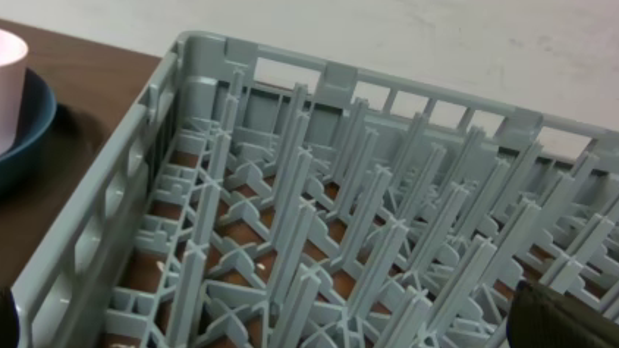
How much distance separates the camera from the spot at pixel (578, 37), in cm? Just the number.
59.7
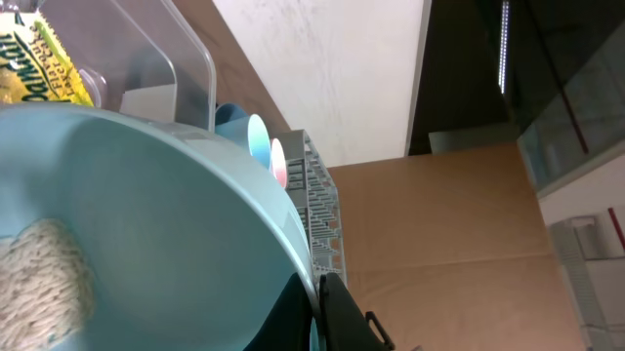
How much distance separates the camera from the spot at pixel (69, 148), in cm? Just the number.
10.0
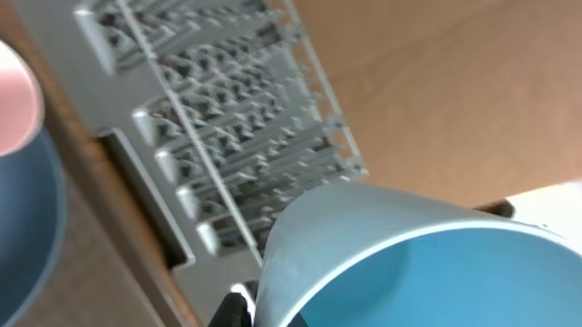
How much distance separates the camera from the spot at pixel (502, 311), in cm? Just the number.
12.1
